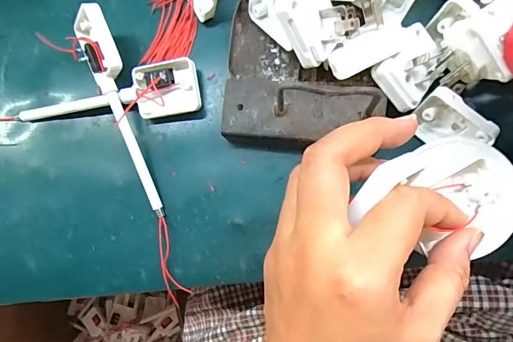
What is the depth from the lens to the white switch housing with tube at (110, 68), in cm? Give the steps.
Opposite edges: (78, 9), (164, 214)
Real size across the line of sight ≈ 16.6 cm
Size in pixels = √((164 − 78)² + (214 − 9)²) = 222 px
Focal length ≈ 380 px
Distance = focal length × real size ÷ size in pixels = 380 × 16.6 ÷ 222 = 28.4 cm
